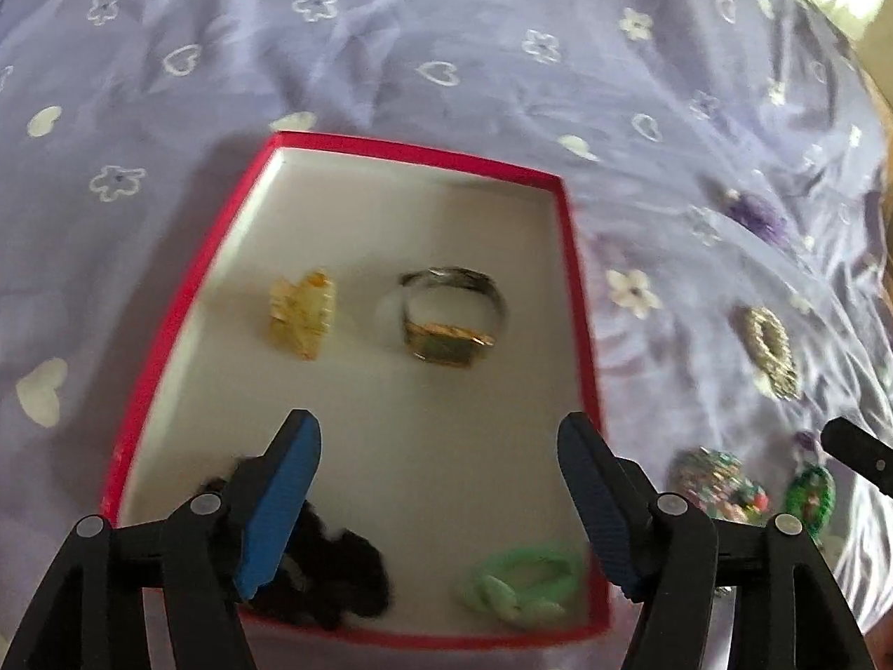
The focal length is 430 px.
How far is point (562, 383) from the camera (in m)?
0.224
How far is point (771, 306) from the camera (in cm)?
32.4
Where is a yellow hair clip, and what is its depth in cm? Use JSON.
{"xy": [301, 311], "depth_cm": 20.4}
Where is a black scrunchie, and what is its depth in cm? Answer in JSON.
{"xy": [333, 576], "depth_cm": 13.8}
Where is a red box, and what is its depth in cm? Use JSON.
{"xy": [226, 260], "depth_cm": 23.4}
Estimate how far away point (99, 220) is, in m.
0.213
